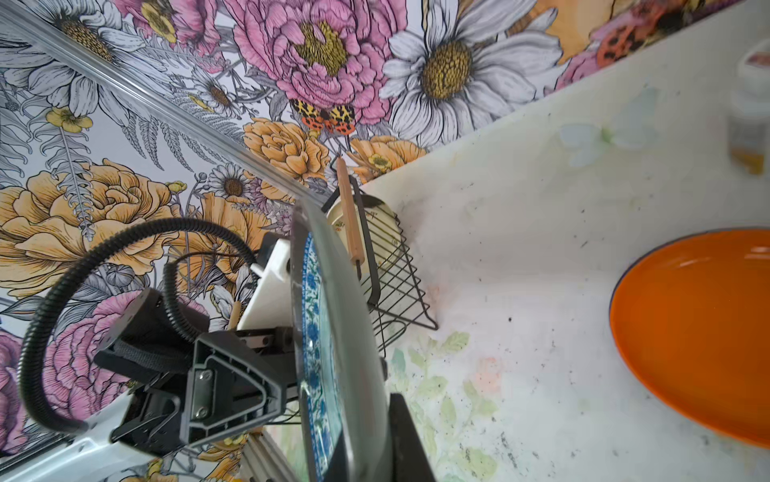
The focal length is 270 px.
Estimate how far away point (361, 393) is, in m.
0.066
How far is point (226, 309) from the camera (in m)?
0.798
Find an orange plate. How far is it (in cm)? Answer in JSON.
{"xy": [691, 298], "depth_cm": 23.8}
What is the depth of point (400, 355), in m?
0.473
